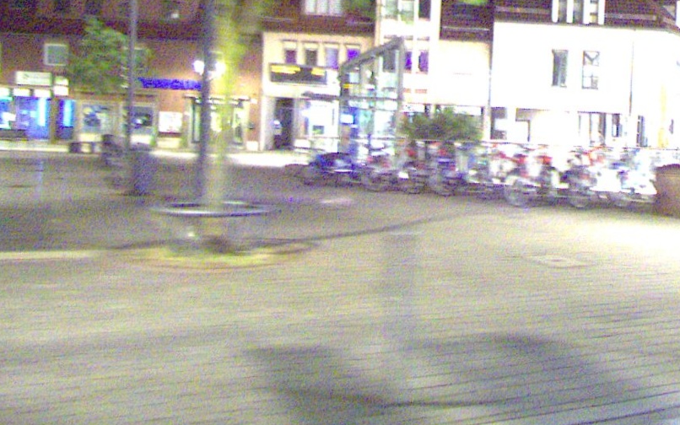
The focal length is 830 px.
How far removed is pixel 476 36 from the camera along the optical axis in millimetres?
44220

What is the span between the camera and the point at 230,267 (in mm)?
8059

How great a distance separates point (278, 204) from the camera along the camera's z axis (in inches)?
557

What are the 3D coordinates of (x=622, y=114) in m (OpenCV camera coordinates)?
(18.34, -6.06, 51.92)

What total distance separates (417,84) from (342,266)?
37142 mm

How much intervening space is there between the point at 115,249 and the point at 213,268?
1.55 metres

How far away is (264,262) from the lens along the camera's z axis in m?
8.33

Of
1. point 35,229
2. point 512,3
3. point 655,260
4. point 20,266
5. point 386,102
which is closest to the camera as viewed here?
point 20,266

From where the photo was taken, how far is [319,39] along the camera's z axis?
149ft

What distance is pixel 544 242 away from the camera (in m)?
10.0

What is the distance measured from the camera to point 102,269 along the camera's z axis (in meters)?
7.97

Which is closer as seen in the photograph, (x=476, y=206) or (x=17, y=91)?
(x=476, y=206)

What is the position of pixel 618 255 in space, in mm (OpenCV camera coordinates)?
(3120, 488, 9040)

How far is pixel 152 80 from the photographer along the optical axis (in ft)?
153

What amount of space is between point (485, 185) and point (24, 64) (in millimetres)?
37006

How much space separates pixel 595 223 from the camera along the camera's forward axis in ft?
38.3

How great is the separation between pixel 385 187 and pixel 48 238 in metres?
8.64

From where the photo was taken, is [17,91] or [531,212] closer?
[531,212]

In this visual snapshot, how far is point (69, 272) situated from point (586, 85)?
38.9 m

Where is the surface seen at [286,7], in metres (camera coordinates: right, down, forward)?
(-2.83, -10.71, 45.80)

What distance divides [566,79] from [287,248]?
3690 centimetres

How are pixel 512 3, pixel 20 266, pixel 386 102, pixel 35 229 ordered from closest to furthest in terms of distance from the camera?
pixel 20 266
pixel 35 229
pixel 386 102
pixel 512 3
